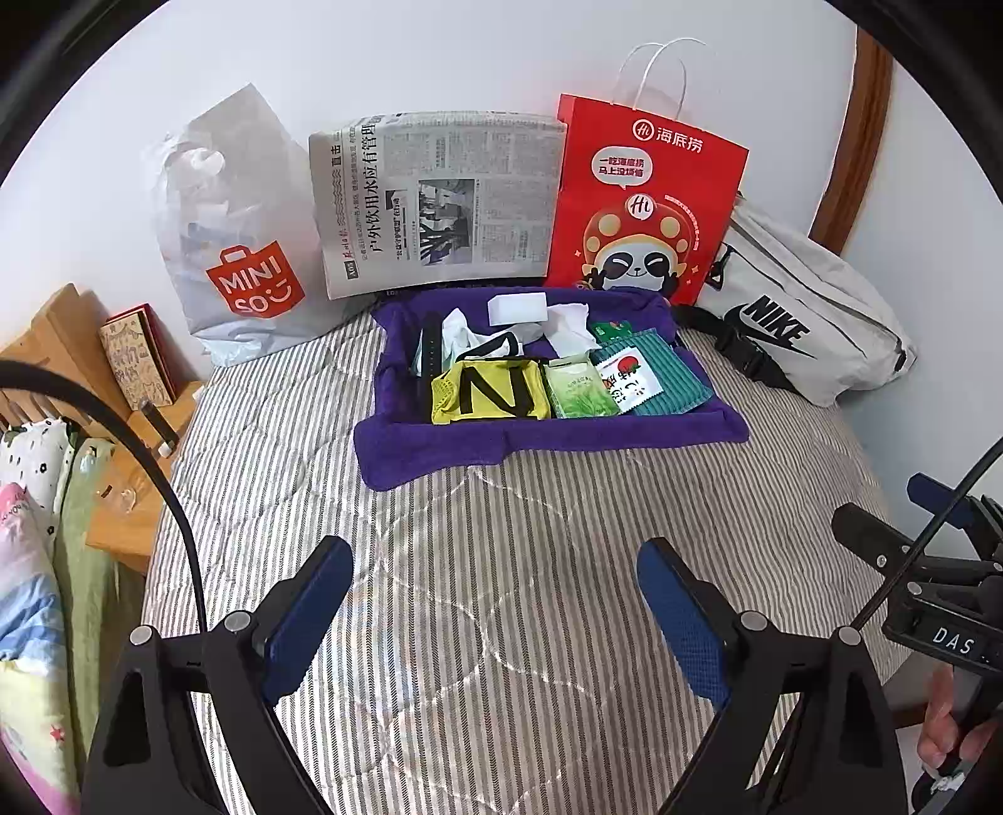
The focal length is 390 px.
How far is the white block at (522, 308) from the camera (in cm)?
39.0
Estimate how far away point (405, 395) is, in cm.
34.7
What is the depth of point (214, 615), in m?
0.231
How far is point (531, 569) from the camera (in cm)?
28.3
